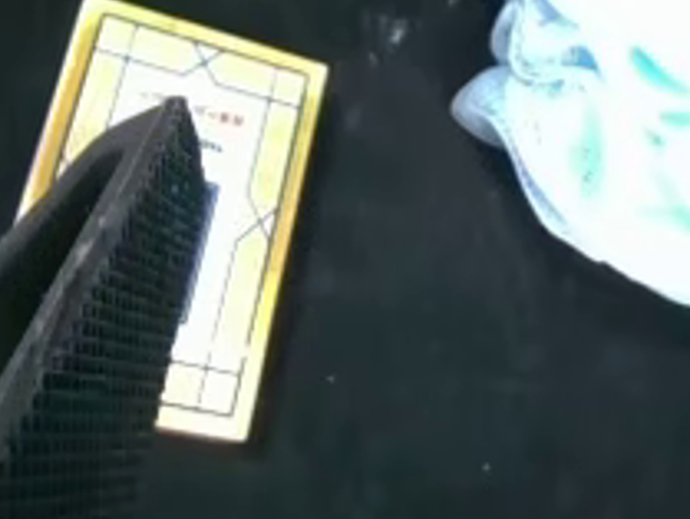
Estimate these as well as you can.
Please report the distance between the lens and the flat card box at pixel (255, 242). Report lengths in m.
0.271 m.
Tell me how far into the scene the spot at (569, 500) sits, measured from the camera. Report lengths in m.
0.298 m.
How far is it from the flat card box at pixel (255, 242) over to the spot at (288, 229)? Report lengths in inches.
0.4 in.
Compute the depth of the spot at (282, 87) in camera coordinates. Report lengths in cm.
27.8 cm.
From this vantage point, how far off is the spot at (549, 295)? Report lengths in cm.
30.8 cm.
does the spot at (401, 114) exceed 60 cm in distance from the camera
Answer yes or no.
No.
